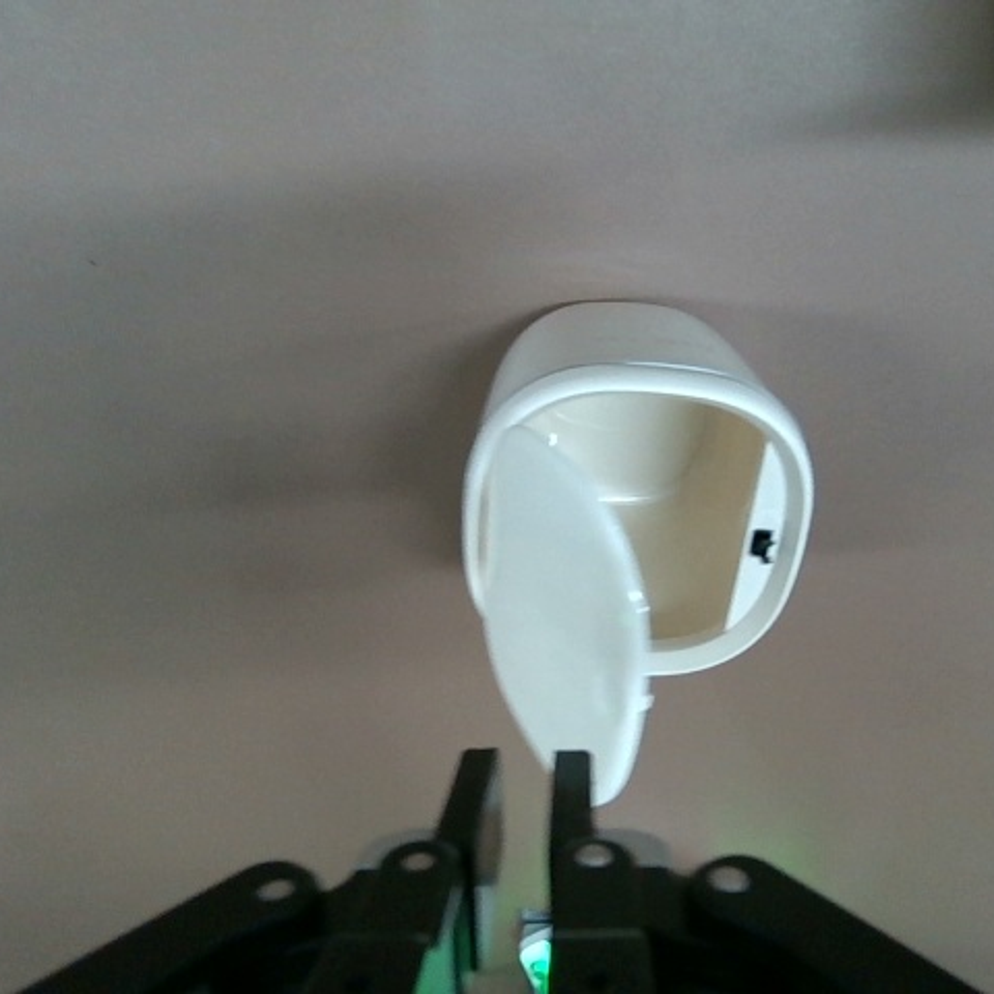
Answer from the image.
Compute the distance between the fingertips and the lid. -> My estimate: 0.119 m.
